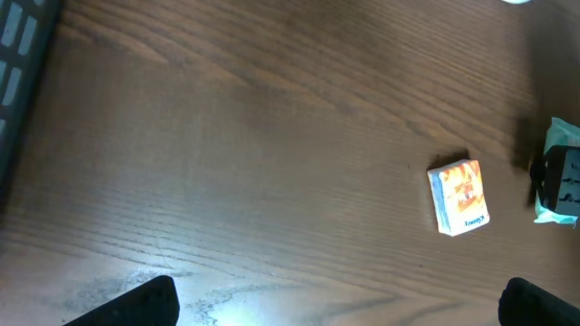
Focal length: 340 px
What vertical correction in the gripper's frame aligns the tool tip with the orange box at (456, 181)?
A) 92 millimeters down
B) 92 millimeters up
A)

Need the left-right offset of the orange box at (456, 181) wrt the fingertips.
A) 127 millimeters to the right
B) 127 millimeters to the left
A)

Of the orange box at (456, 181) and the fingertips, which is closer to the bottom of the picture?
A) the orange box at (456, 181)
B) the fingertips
B)

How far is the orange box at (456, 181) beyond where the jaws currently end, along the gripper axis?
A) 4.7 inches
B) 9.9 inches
B)

